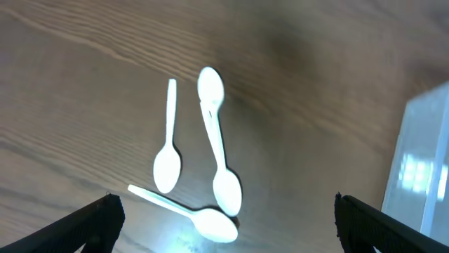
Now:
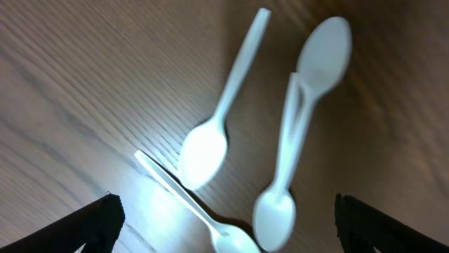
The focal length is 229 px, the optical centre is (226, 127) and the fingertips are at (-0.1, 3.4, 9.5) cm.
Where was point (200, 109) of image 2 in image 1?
[158, 143]
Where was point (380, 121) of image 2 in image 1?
[261, 107]
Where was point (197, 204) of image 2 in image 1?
[177, 205]
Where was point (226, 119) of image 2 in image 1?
[174, 142]
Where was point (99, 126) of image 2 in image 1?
[100, 179]
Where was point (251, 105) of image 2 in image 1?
[185, 128]
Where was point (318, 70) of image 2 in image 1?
[211, 96]
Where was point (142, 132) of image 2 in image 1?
[128, 172]
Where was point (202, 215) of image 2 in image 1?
[182, 210]
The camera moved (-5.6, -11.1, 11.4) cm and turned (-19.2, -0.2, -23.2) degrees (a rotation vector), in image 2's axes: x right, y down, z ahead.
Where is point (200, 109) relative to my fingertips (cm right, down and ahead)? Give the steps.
In image 1: (158, 143)
Lens distortion: small
Without the rotation = (158, 143) rotated by (19.2, 0.2, 23.2) degrees = (170, 37)
Disparity in y = 37 - 109 = -72 px
Pixels from centre = 37 - 127 = -90 px
Depth = (focal length · move down - pixels from centre · move ahead) / disparity = (229 · (-11.1) - (-90) · 11.4) / (-72) = (-2541.9 - (-1026)) / (-72) = -1515.9 / (-72) = 21.1 cm
Right of the camera = (x - centre x) · depth / focal length = (200 - 226) · 21.1 / 229 = -2.4 cm
Down from the camera = (y - centre y) · depth / focal length = (109 - 127) · 21.1 / 229 = -1.7 cm
From the fingertips = (right, down, depth) - fingertips = (-2.4, -1.7, 21.1) - (-0.1, 3.4, 9.5) = (-2.3, -5.1, 11.6) cm
Between the fingers? no
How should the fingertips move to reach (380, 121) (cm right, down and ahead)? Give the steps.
In image 1: (261, 107)
Lens distortion: small
Without the rotation = (261, 107) rotated by (19.2, 0.2, 23.2) degrees = (286, 44)
Disparity in x = 286 - 380 = -94 px
Pixels from centre = 286 - 226 = 60 px
Depth = (focal length · move right - pixels from centre · move ahead) / disparity = (229 · (-5.6) - 60 · 11.4) / (-94) = (-1282.4 - 684) / (-94) = -1966.4 / (-94) = 20.9 cm
Right of the camera ≈ 14.3 cm
Down from the camera ≈ -0.5 cm
From the fingertips = (right, down, depth) - fingertips = (14.3, -0.5, 20.9) - (-0.1, 3.4, 9.5) = (14.4, -3.9, 11.4) cm
Between the fingers? no
